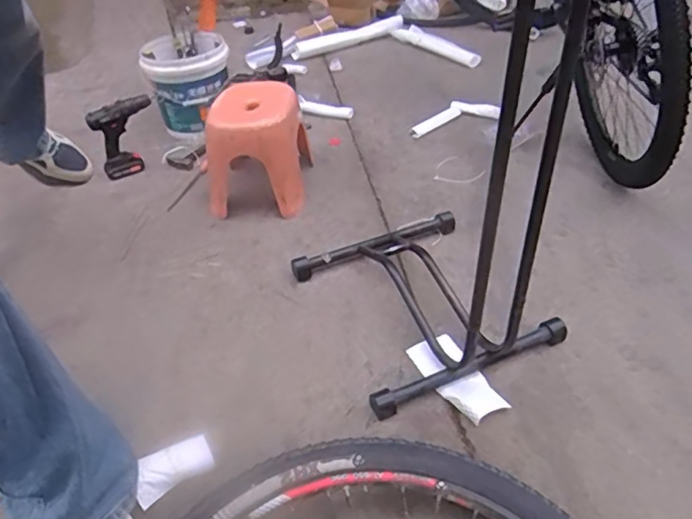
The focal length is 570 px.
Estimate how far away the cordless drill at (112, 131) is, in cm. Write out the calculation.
Edge pixels: (118, 99), (118, 180)
Real span ≈ 23.1 cm
Span in pixels = 180 - 99 = 81 px
Distance = focal length · real span / span in pixels = 570 · 23.1 / 81 = 162.6 cm
